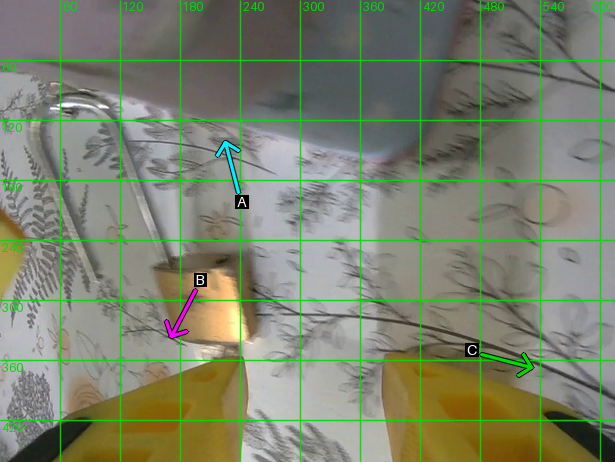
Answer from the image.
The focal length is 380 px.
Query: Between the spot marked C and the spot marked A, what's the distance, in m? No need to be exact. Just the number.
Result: 0.11
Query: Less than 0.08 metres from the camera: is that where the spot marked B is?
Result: Nope
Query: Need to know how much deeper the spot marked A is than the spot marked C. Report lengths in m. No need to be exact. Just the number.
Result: 0.05
